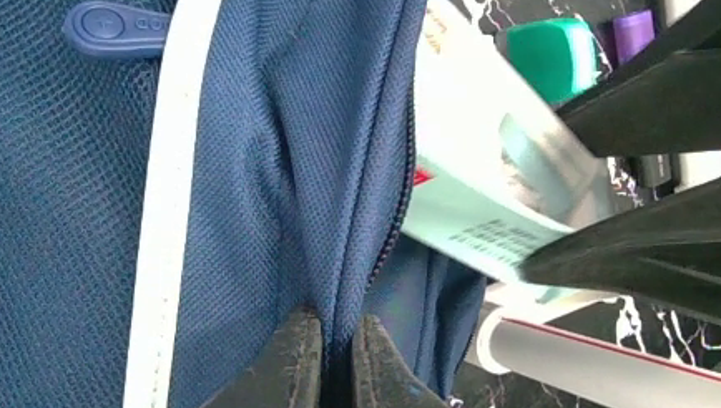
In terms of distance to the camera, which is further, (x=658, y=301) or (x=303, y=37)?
(x=658, y=301)

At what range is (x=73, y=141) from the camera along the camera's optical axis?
0.15 meters

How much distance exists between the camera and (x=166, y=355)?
13.7 centimetres

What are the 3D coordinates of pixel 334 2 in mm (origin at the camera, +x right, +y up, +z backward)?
(-6, 43, -157)

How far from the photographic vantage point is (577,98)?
23.4 centimetres

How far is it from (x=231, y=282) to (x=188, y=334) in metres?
0.01

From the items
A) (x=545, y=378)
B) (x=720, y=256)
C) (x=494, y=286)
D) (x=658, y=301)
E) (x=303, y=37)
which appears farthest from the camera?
(x=494, y=286)

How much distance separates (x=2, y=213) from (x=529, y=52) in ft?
0.98

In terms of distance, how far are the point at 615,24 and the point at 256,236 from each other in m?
0.35

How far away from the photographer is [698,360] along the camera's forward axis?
497 millimetres

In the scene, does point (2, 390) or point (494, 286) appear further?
point (494, 286)

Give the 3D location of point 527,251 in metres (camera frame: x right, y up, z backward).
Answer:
(0.051, -0.015, -0.221)

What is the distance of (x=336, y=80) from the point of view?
5.88 inches

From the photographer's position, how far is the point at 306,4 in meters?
0.16

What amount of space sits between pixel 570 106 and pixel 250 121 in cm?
12.6

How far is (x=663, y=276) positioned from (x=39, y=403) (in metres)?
0.17

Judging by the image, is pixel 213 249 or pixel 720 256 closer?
pixel 213 249

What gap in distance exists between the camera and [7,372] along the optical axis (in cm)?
13.9

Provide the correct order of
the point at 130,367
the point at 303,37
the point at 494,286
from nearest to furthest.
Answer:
1. the point at 130,367
2. the point at 303,37
3. the point at 494,286

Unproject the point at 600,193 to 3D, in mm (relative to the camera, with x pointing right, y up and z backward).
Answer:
(84, 4, -253)

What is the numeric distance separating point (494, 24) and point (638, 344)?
230mm

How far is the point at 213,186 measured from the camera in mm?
145

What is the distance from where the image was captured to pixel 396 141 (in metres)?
0.14
